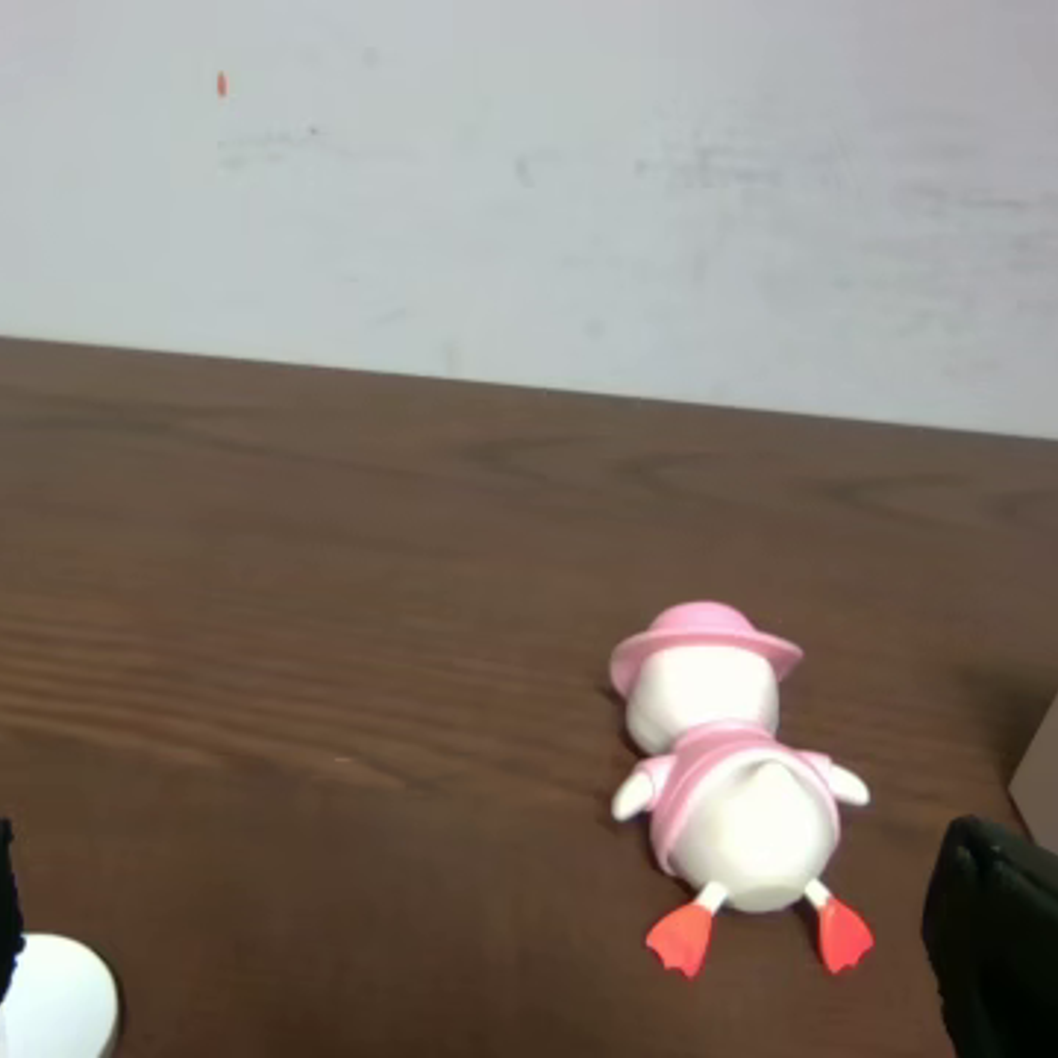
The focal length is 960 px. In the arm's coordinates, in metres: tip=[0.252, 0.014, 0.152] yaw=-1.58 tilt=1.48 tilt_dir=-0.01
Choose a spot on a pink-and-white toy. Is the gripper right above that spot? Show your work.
Pink-and-white toy: at (736, 794)
Where the gripper would land: below the picture
Gap right in the picture ≈ 0.088 m
Gap up in the picture ≈ 0.128 m
Picture right, in the arm's axes = (cos(yaw), sin(yaw)) = (cos(-1.58), sin(-1.58)) = (-0.009, -1.000)
Picture up, in the arm's axes = (-sin(yaw), cos(yaw)) = (1.000, -0.009)
Move = gap right × picture right + gap up × picture up = 0.088 × (-0.009, -1.000) + 0.128 × (1.000, -0.009) = (0.127, -0.089) m
New position = tip + move = (0.252, 0.014) + (0.127, -0.089) = (0.379, -0.075) m
Length of the move = √(0.127² + (-0.089)²) = 0.155 m
Lined up (within 0.02 m)? 0.155 ≥ 0.02, so no
